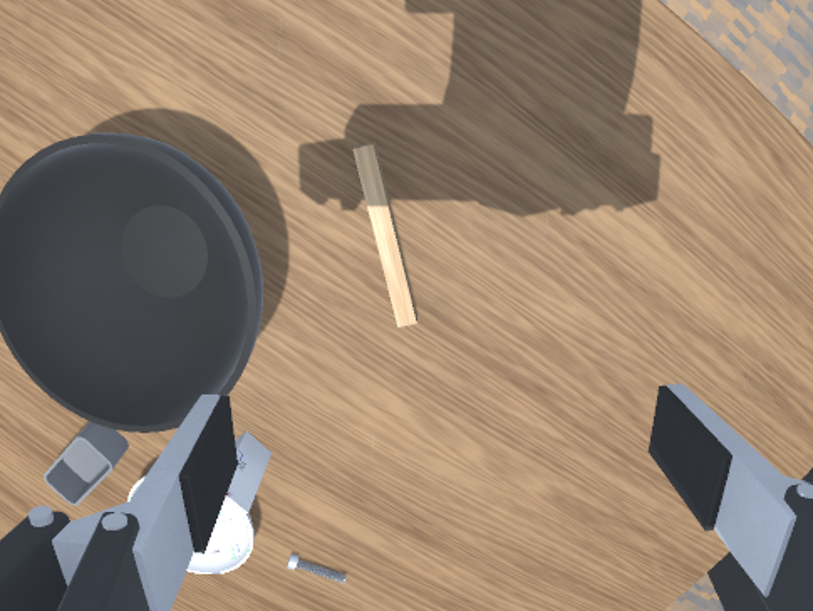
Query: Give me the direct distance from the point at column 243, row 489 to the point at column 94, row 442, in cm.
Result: 12.7cm
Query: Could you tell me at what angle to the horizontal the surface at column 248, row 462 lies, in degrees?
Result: 90 deg
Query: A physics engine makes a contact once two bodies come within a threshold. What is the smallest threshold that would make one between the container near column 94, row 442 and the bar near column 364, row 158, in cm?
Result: 23.5cm
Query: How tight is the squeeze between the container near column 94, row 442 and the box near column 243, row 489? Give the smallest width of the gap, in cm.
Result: 9.1cm
